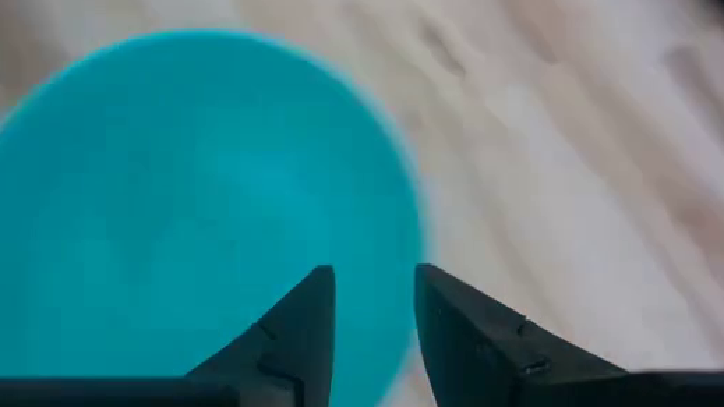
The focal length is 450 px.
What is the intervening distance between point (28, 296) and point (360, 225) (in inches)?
4.83

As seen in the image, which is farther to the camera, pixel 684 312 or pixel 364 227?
pixel 684 312

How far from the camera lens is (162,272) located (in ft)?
0.613

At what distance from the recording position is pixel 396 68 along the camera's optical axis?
9.38 inches

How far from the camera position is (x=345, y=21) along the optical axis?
0.793 ft

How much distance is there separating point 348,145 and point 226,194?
0.206ft

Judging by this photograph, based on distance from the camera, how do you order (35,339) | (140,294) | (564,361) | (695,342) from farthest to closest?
(695,342)
(140,294)
(35,339)
(564,361)

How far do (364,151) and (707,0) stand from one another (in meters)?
0.233

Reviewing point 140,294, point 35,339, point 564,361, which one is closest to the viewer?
point 564,361

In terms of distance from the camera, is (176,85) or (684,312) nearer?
(176,85)

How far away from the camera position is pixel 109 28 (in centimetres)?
23.0

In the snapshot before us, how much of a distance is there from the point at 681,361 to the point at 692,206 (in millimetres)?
75

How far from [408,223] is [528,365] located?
3.87 inches

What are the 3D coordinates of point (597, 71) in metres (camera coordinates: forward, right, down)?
(0.247, 0.124, -0.070)

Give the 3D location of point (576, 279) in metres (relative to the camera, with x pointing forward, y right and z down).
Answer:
(0.222, 0.102, 0.036)

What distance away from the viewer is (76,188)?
0.169m

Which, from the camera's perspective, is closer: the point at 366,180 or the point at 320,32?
the point at 366,180

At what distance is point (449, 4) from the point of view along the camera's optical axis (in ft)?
0.815

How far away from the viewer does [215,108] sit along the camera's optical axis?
0.173 meters

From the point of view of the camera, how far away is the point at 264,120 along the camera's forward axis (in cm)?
17.7

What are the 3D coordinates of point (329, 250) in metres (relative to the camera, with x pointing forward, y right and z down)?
(0.189, -0.014, 0.020)

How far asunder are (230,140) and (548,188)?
155 mm

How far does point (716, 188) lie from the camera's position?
0.238 metres
